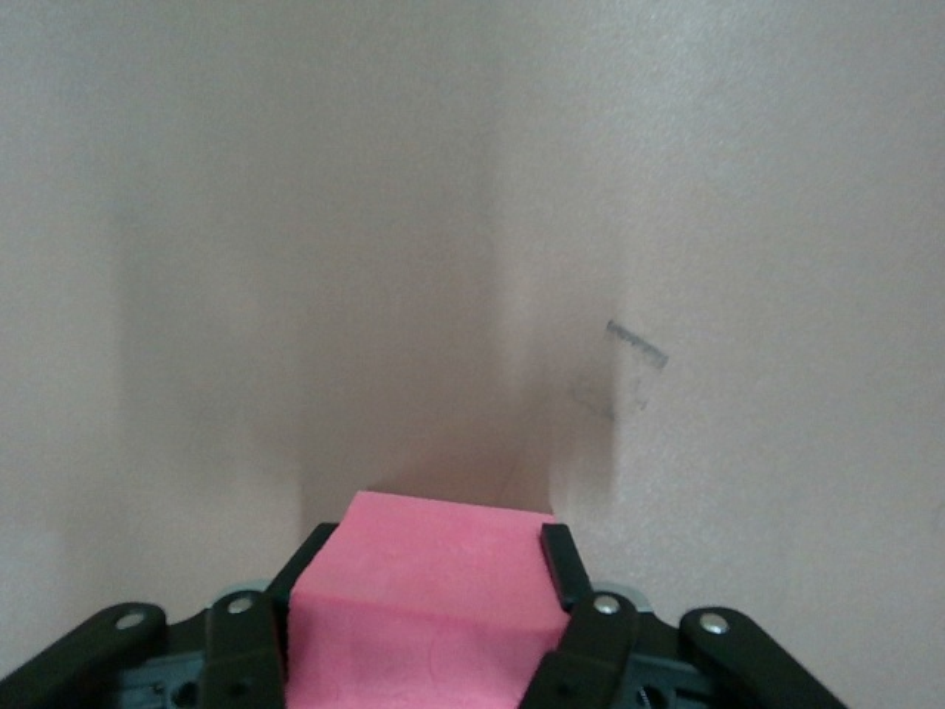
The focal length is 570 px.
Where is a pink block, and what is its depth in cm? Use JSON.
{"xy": [424, 606], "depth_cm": 11.1}
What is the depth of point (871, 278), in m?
0.15
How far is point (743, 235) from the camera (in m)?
0.16
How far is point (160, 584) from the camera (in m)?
0.18
